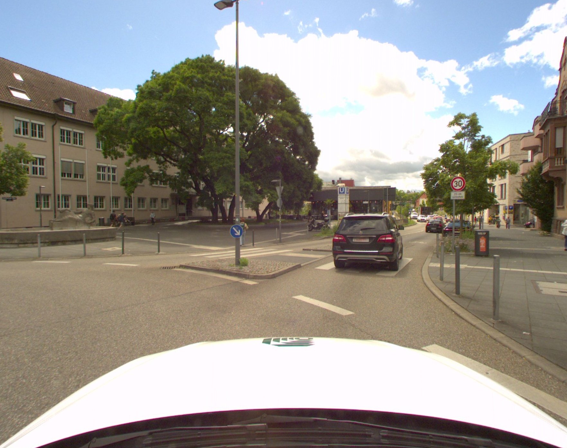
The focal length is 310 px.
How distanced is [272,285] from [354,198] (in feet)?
129

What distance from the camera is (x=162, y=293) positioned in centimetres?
663

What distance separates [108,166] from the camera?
36748 mm

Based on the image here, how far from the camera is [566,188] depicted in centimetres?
2178

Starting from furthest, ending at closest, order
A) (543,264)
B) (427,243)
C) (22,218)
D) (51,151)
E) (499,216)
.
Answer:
1. (499,216)
2. (51,151)
3. (22,218)
4. (427,243)
5. (543,264)

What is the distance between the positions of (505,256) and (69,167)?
1510 inches

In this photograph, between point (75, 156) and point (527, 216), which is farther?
point (527, 216)

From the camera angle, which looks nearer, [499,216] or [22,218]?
[22,218]

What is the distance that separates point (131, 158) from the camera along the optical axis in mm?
34472

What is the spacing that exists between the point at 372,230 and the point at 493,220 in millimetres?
62864

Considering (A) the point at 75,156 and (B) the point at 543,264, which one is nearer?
(B) the point at 543,264

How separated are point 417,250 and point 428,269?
6.33m

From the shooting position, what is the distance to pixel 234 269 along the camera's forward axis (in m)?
9.30

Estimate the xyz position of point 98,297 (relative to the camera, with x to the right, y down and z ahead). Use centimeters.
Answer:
(-380, 148, 641)

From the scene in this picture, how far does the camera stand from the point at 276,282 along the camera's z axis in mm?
7654

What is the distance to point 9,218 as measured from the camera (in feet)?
93.4

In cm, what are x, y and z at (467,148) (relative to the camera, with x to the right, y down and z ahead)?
(887, -359, 1501)

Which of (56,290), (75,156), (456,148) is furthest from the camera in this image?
(75,156)

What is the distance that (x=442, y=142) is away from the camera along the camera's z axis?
46.8 feet

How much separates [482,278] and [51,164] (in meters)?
37.7

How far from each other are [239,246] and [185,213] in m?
27.3

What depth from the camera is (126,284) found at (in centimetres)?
756

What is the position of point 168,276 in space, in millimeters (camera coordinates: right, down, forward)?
(-3137, 1407, 8466)
